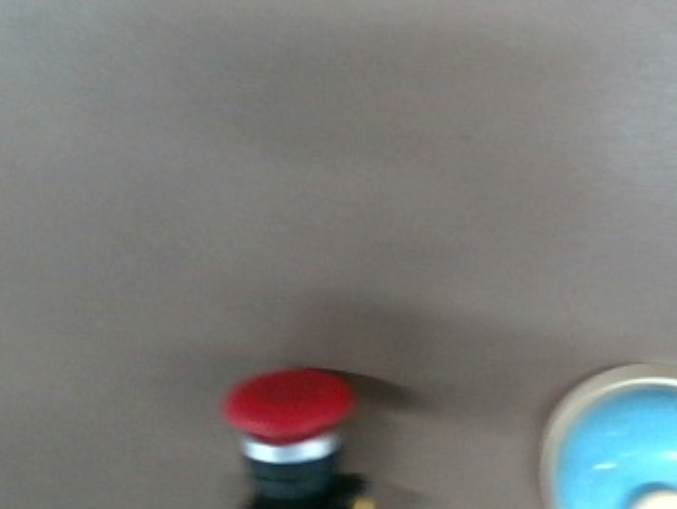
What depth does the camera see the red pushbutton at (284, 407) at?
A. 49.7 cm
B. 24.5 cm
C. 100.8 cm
B. 24.5 cm

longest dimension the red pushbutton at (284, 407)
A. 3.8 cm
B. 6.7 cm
A. 3.8 cm

